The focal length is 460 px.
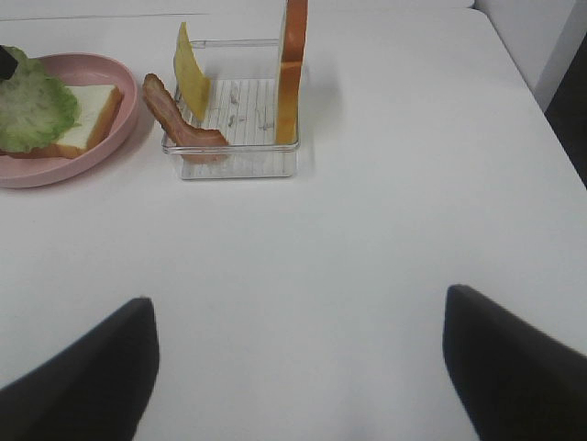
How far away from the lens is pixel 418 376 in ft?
1.119

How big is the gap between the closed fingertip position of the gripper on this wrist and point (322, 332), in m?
0.255

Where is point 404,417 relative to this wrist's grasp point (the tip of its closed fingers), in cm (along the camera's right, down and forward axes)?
(7.7, 11.8, 20.3)

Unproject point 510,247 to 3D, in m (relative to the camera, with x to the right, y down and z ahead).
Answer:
(0.194, 0.039, 0.413)

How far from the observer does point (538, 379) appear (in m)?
0.079

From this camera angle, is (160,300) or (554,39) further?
(554,39)

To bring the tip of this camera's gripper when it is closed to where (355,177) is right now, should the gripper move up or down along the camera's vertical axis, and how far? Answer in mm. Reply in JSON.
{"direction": "up", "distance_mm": 58}

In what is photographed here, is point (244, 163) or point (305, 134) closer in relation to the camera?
point (244, 163)

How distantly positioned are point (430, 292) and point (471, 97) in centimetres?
27.7

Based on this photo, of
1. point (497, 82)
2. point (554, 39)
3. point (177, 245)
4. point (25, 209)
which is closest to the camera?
point (177, 245)

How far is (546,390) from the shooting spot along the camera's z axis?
77mm

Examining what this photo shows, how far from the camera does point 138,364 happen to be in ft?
0.346

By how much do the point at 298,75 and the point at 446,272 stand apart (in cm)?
22.2

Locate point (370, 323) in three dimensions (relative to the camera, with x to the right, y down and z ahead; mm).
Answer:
(61, 96, 368)

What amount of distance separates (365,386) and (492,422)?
0.256 metres

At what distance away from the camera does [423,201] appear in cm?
45.0

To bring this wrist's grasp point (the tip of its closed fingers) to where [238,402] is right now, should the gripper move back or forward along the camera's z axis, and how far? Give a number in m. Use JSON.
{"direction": "forward", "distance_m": 0.212}

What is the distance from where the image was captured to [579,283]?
38.9cm

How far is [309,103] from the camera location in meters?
0.550

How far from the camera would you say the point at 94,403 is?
8.6 cm

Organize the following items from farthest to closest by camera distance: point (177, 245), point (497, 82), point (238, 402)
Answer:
point (497, 82), point (177, 245), point (238, 402)

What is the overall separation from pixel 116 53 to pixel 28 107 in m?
0.167

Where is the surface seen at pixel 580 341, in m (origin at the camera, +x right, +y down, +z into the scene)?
(0.220, 0.106, 0.356)

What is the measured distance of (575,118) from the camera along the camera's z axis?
599 mm

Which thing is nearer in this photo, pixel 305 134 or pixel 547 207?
pixel 547 207

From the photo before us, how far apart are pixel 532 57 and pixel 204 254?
462 millimetres

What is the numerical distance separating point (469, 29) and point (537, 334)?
0.645m
